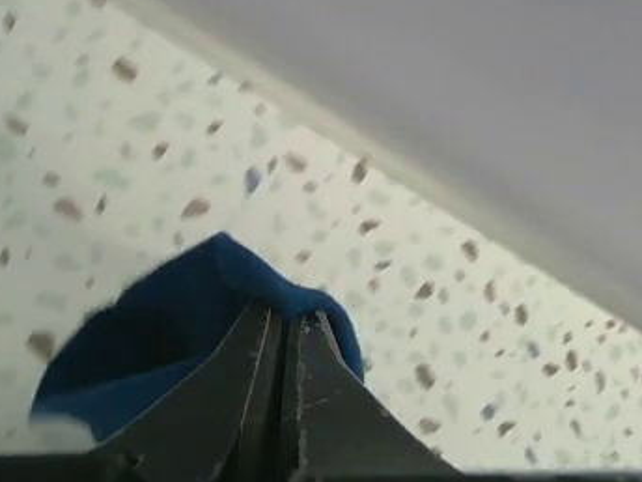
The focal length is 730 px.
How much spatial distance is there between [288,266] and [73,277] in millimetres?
158

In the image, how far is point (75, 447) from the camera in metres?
0.447

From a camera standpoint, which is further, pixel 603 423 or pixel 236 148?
pixel 603 423

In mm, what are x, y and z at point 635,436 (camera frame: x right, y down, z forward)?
(302, 186, 705)

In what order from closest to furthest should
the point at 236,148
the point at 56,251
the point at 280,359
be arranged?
the point at 280,359 < the point at 56,251 < the point at 236,148

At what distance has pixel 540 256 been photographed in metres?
0.696

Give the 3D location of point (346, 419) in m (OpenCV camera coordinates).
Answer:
(0.003, 0.021, 0.086)

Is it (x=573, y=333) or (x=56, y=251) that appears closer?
(x=56, y=251)

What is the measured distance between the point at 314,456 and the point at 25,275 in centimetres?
42.3

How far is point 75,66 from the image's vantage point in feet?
1.656

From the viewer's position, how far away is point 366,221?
0.603 meters

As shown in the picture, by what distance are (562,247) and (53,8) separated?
0.495m

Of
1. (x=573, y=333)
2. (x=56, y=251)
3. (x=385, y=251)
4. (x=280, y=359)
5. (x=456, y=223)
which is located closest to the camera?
(x=280, y=359)

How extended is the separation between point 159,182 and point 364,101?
189mm

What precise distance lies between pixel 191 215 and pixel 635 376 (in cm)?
47.8

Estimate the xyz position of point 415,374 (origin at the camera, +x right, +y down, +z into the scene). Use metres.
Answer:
(0.075, 0.106, 0.589)

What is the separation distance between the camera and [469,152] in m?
0.621

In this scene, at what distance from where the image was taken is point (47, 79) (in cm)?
49.2

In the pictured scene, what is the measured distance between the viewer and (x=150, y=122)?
1.719 ft

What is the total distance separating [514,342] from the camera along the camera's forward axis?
65.4cm

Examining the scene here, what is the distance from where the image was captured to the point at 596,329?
714 mm

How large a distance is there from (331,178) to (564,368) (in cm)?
28.7

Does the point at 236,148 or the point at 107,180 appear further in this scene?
the point at 236,148
